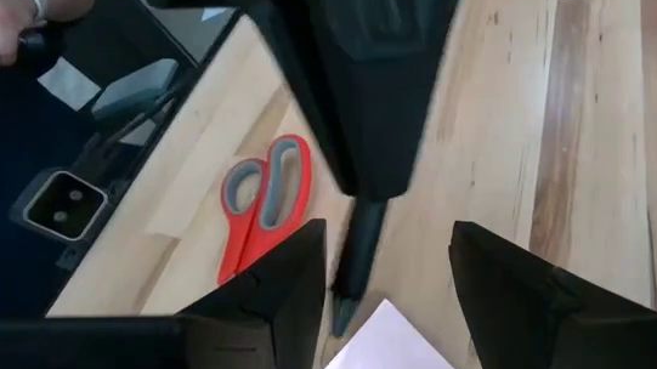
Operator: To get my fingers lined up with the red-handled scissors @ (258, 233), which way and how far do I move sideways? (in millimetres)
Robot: left: 69
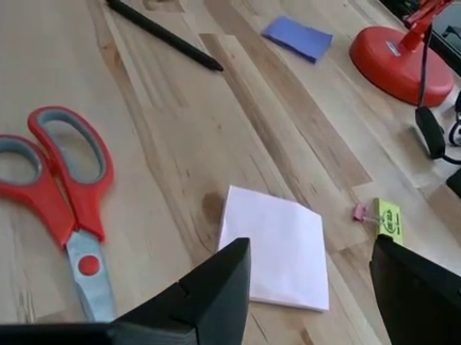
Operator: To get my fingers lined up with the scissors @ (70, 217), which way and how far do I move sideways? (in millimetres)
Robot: left: 133
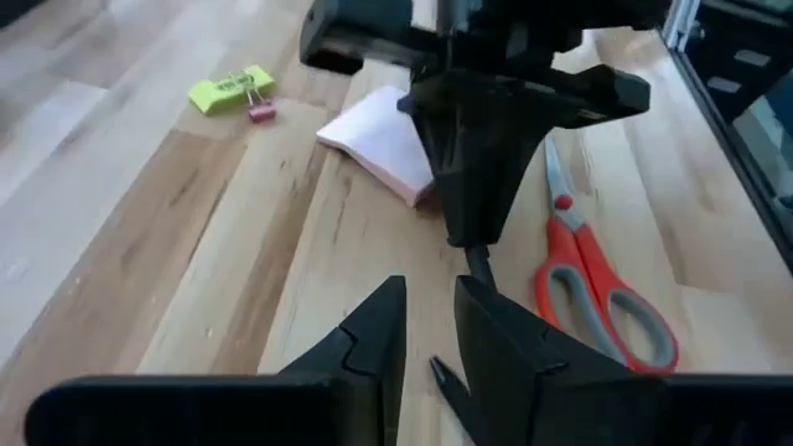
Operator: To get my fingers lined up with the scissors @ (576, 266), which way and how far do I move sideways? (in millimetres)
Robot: right: 86
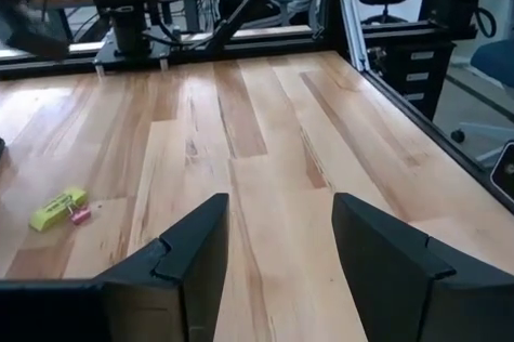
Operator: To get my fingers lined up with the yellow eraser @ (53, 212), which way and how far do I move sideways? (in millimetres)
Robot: left: 186
